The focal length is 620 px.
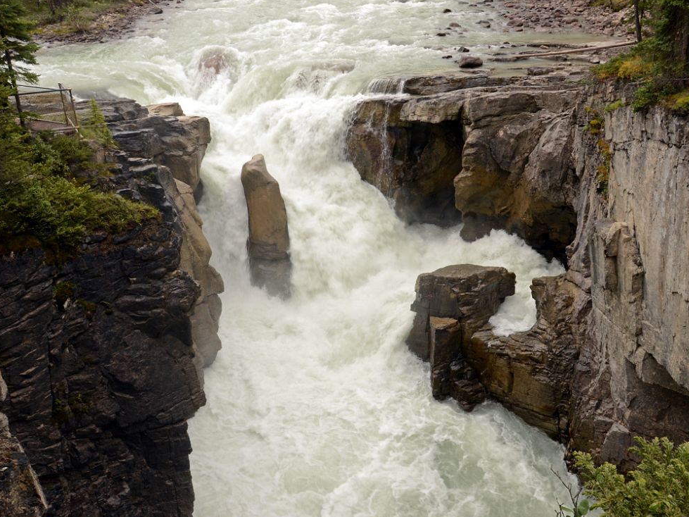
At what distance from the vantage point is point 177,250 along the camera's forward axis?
14.9 metres

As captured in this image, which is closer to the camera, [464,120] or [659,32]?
[659,32]

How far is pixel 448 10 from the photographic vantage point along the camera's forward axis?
42148 mm

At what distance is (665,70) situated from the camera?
44.0 ft

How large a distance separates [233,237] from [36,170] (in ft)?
32.9

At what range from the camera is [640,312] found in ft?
46.4

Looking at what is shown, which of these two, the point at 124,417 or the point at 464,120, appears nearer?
the point at 124,417

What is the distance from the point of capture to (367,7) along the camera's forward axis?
44.1 meters

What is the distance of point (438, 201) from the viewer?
2643 centimetres

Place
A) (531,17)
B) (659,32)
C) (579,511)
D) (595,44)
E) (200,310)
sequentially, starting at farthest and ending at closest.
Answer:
(531,17), (595,44), (200,310), (659,32), (579,511)

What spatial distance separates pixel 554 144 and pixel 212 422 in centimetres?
1431

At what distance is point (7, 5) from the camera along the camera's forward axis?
48.8 feet

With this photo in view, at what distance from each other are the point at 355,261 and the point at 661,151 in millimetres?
13151

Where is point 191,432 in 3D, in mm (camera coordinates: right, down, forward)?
(-4498, 5088, 18168)

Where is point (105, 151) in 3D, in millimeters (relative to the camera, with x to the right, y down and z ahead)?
(-6313, -2815, 16356)

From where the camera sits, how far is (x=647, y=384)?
14.7 metres

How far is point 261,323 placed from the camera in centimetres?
2235

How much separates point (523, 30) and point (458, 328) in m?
25.2

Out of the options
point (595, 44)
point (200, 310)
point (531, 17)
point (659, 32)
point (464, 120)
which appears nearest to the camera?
point (659, 32)

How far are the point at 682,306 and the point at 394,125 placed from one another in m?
15.2

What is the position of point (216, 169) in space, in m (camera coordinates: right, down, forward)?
(-5.15, -3.58, 24.87)

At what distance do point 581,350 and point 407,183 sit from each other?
11.2 metres

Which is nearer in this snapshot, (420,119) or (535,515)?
(535,515)
